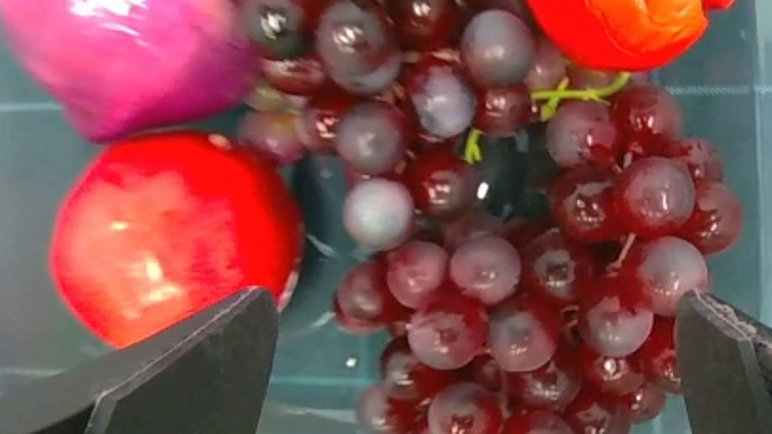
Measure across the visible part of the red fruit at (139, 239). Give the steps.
True size ≈ 7.3 cm
Endpoints: (50, 264), (291, 197)
Apparent size = √((291 − 50)² + (264 − 197)²) = 250 px
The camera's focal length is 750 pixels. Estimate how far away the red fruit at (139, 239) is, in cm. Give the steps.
Distance from the camera = focal length × true size / apparent size = 750 × 7.3 / 250 = 21.9 cm
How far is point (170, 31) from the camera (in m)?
0.207
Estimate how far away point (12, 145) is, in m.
0.303
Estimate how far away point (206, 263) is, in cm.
22.0
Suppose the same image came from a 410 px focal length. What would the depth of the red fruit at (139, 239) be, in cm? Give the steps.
Distance from the camera = focal length × true size / apparent size = 410 × 7.3 / 250 = 12.0 cm
